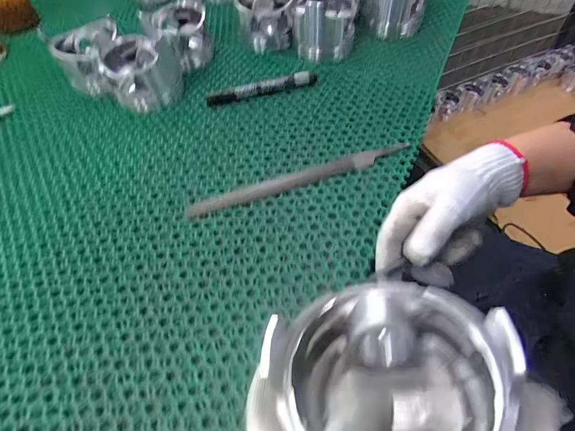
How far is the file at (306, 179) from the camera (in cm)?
35.2
